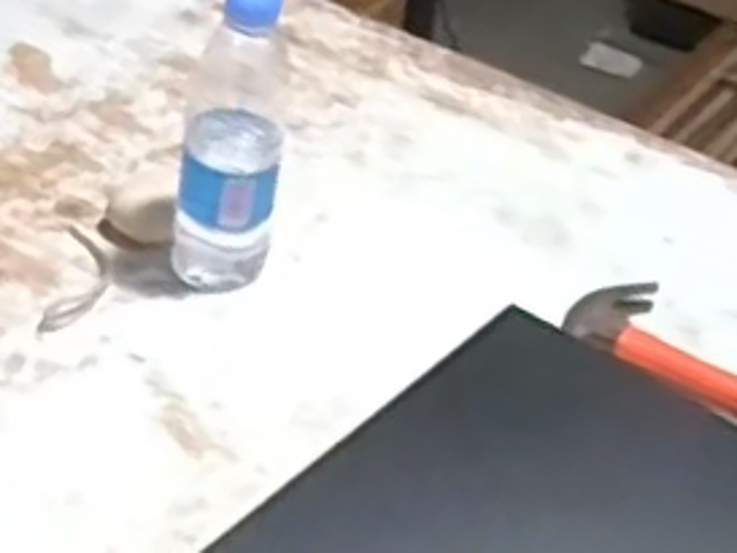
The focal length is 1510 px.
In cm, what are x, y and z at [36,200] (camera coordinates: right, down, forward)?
(-22.6, -5.1, 101.3)

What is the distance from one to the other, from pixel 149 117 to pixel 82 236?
0.497 feet

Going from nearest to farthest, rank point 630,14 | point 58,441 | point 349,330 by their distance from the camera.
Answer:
1. point 58,441
2. point 349,330
3. point 630,14

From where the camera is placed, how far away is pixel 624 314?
0.972m

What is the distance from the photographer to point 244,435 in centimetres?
86.4

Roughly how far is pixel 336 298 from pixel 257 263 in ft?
0.183

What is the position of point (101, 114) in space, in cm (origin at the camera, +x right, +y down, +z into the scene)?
(-19.9, -12.1, 110.9)

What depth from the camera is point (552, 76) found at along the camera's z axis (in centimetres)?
281.0

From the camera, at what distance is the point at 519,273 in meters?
0.994

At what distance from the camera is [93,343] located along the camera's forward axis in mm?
913

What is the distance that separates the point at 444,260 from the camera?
3.305 feet

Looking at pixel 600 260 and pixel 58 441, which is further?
pixel 600 260

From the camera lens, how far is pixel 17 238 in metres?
0.984

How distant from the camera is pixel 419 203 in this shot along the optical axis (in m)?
1.061

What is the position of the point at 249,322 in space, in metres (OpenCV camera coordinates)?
(-0.075, 0.029, 0.948)

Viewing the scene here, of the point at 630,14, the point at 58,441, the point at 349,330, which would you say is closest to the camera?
the point at 58,441

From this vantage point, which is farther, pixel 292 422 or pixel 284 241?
pixel 284 241

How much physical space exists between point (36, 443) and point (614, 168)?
19.30 inches

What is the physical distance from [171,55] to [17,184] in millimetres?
200

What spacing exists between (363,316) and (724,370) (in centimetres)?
21.7

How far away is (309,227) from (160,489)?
0.847 ft

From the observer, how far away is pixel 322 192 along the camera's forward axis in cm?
105.9
